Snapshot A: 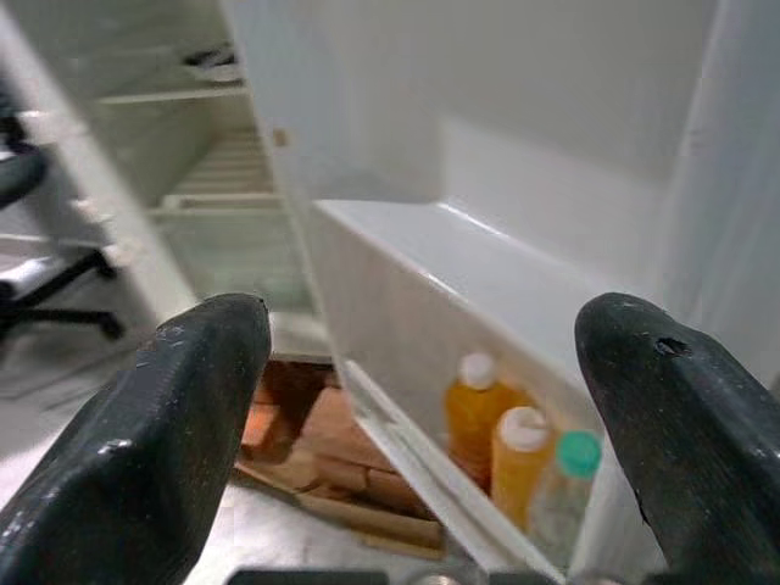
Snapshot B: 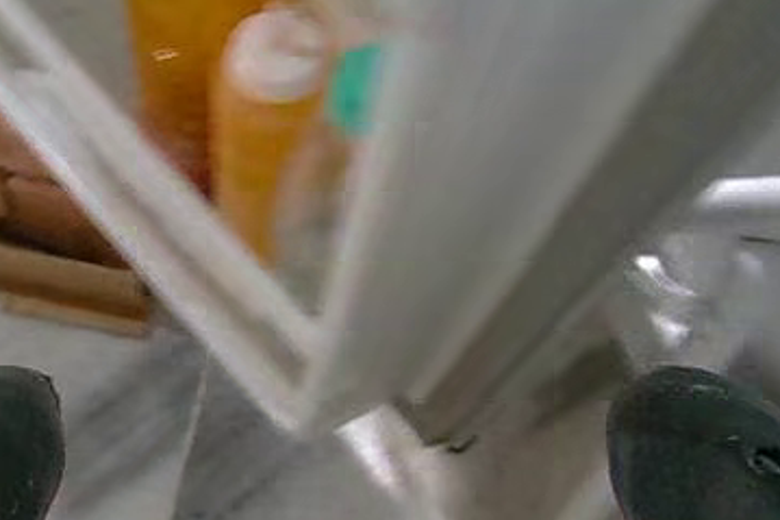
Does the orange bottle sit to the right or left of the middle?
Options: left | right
left
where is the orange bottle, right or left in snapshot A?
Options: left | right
right
